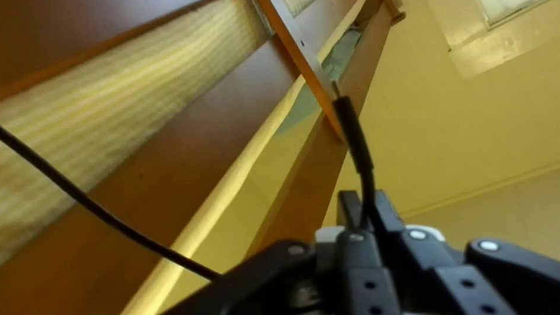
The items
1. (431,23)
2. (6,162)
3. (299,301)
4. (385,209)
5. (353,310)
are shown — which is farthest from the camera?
(431,23)

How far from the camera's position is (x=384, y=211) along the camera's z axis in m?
0.144

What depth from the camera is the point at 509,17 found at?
1776 mm

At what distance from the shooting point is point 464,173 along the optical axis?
2.221 m

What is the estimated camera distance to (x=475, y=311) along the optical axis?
3.40 inches

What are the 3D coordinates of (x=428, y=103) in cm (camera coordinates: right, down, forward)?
(72.2, -26.3, 208.6)

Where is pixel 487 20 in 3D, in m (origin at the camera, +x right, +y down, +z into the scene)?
(0.874, -0.577, 1.817)

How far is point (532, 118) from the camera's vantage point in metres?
1.978

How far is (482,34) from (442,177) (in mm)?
767

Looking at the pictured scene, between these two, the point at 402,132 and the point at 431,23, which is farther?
the point at 402,132

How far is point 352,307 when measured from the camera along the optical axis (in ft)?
0.292

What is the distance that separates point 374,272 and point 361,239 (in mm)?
24

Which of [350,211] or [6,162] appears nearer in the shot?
[350,211]

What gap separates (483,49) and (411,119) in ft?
1.504

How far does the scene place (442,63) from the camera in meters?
1.967

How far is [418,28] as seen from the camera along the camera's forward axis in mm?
1923

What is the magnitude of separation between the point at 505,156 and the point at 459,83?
448 millimetres

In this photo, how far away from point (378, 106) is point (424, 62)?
12.16 inches

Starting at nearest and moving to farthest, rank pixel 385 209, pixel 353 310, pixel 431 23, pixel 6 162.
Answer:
1. pixel 353 310
2. pixel 385 209
3. pixel 6 162
4. pixel 431 23

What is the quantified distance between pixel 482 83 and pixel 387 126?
1.587ft

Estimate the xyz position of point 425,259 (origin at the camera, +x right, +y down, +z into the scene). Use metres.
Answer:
(0.038, 0.027, 0.113)

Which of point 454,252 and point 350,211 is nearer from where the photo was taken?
point 454,252

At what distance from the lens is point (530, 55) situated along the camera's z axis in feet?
6.060
